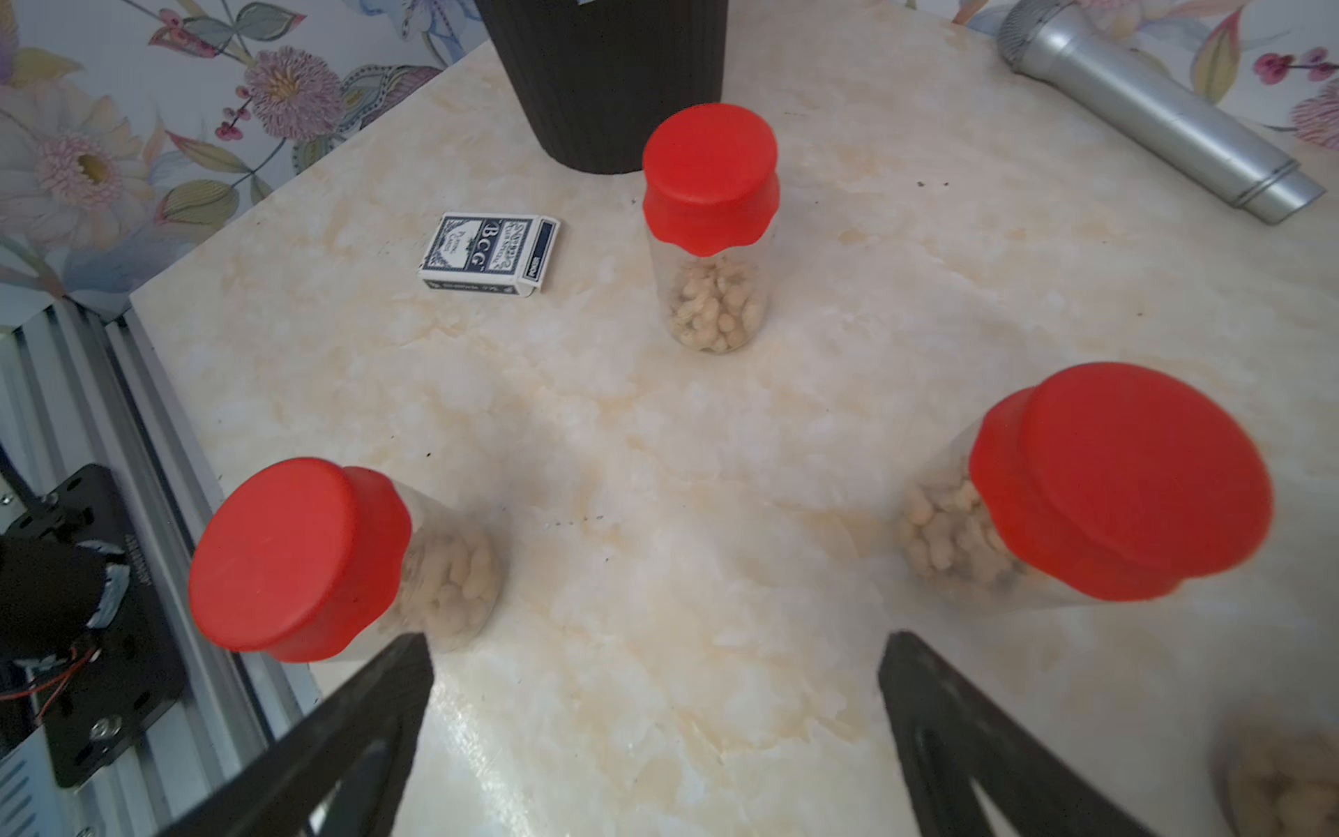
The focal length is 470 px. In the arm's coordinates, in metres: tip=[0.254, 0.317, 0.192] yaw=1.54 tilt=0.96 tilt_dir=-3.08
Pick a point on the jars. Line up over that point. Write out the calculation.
Jars: at (1115, 485)
Going straight down, the gripper lands at: (699, 670)
Offset right in the image ≈ 0.134 m
Offset up in the image ≈ 0.047 m
Image right, in the arm's axes = (cos(yaw), sin(yaw)) = (cos(1.54), sin(1.54)) = (0.031, 1.000)
Image up, in the arm's axes = (-sin(yaw), cos(yaw)) = (-1.000, 0.031)
Move = offset right · image right + offset up · image up = 0.134 · (0.031, 1.000) + 0.047 · (-1.000, 0.031) = (-0.043, 0.135) m
New position = tip + move = (0.254, 0.317) + (-0.043, 0.135) = (0.211, 0.452) m
Length of the move = √((-0.043)² + 0.135²) = 0.142 m
Already lined up (within 0.02 m)? 0.142 ≥ 0.02, so no
